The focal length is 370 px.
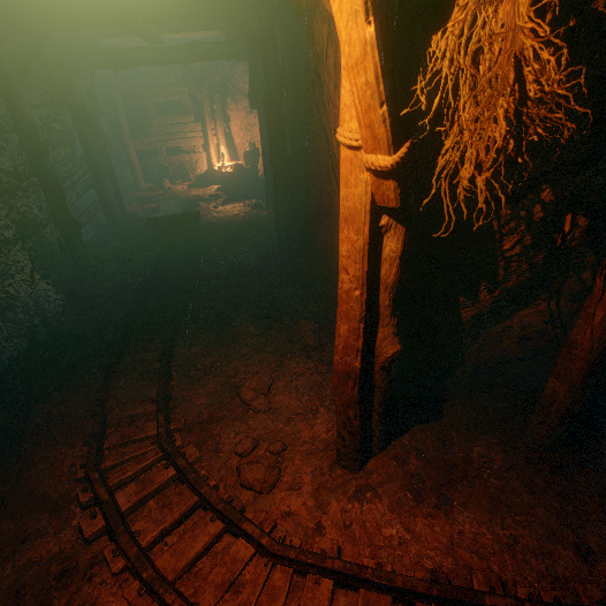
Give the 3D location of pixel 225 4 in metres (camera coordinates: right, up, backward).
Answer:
(-1.25, 4.73, -6.09)

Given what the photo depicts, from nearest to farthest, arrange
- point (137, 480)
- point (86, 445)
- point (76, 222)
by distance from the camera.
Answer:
point (137, 480) → point (86, 445) → point (76, 222)

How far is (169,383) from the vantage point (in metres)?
4.65

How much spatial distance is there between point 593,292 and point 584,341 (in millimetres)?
422

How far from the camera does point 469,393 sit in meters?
4.48

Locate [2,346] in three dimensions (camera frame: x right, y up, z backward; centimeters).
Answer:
(-448, -65, -527)

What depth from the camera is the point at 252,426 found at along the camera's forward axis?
13.4ft

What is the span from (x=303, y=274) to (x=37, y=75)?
700 centimetres

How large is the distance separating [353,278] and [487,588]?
2.46 metres

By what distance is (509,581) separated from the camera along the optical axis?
2768 millimetres

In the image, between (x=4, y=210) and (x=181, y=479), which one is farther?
(x=4, y=210)

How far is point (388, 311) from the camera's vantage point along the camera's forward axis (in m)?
2.73

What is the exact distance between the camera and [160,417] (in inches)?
159

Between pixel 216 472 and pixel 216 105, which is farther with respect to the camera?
pixel 216 105

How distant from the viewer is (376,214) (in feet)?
7.72

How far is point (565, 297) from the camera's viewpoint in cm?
385

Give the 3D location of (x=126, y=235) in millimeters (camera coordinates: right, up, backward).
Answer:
(-4612, 1732, -9494)

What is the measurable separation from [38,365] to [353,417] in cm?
482

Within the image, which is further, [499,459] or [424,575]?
[499,459]

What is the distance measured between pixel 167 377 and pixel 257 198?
874cm

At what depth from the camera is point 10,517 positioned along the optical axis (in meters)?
3.33

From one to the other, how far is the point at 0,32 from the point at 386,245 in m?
6.91

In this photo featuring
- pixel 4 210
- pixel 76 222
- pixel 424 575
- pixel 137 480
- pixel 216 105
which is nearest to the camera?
pixel 424 575
